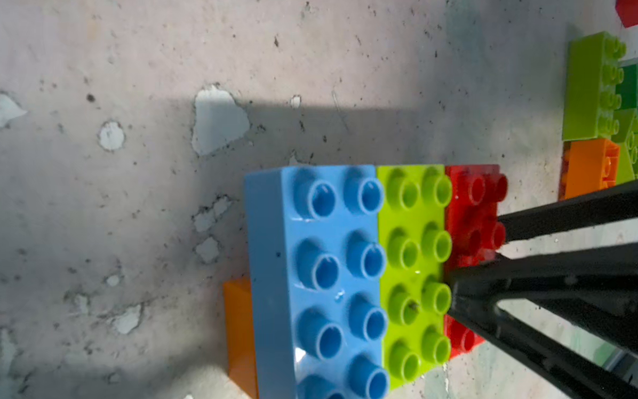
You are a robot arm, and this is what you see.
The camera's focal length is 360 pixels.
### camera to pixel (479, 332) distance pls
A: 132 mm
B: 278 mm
A

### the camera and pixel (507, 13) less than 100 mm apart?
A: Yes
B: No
B

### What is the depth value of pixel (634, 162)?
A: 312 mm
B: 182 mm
A

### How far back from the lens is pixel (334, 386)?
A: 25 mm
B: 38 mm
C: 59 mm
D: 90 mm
D

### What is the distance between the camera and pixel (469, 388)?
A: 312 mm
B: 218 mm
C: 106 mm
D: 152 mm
B

